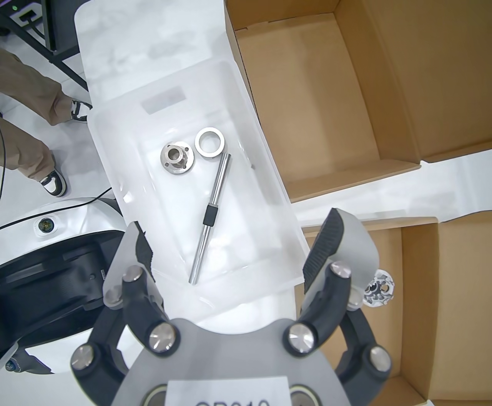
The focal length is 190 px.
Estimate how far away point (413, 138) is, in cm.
24.9
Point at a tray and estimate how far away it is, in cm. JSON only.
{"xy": [269, 164], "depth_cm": 23.4}
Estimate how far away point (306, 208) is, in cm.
32.6
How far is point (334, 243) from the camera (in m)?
0.083
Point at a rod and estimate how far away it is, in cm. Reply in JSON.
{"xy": [213, 199], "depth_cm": 30.9}
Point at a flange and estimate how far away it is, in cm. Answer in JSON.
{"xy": [178, 157], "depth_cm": 30.4}
